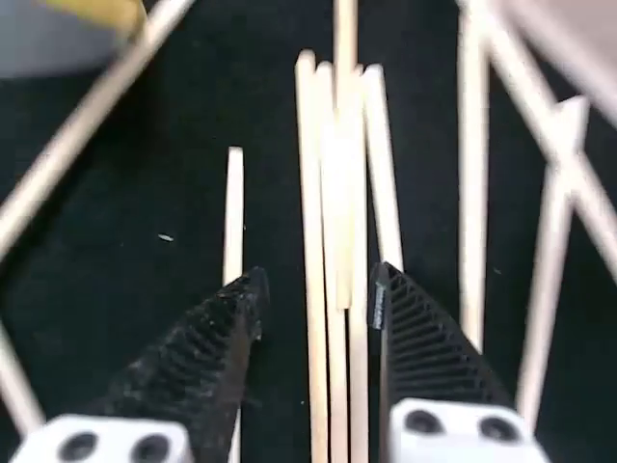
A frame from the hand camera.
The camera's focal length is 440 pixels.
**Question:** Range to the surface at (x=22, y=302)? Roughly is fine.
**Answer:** ~14 centimetres.

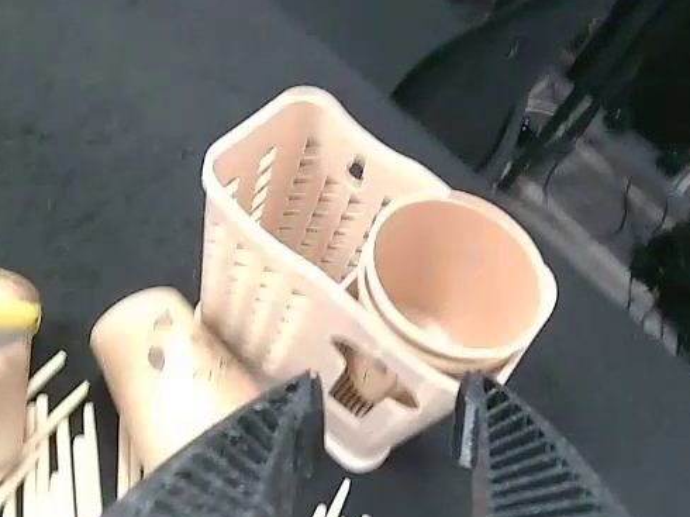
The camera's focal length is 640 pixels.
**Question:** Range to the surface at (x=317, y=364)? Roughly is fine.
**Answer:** ~29 centimetres.

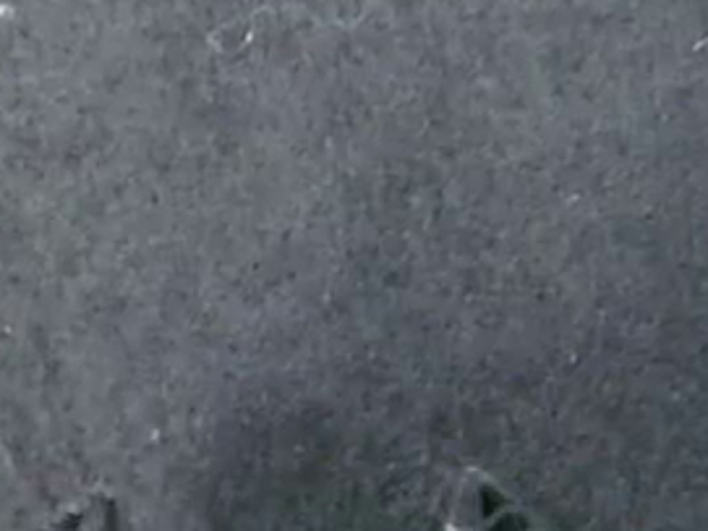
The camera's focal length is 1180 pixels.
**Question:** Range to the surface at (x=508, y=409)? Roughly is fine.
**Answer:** ~14 centimetres.

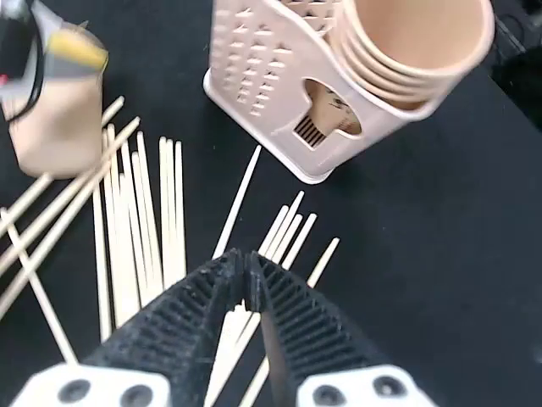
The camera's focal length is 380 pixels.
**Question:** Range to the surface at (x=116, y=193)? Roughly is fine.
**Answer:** ~31 centimetres.

